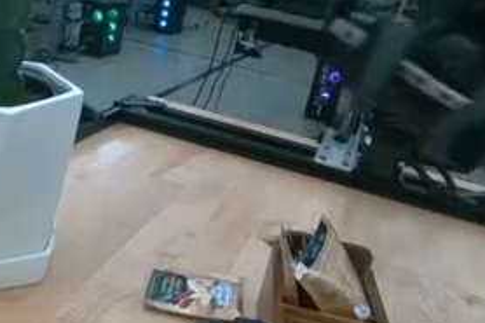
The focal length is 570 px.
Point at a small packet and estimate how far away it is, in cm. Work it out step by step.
Location: (189, 295)
Endpoints: (147, 289), (239, 300)
Size in pixels = √((239 - 147)² + (300 - 289)²) = 93 px
Real size ≈ 7.3 cm
Depth = focal length · real size / size in pixels = 570 · 7.3 / 93 = 44.7 cm
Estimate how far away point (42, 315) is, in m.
0.39
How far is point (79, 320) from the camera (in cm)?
39.4
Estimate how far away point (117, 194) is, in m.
0.59
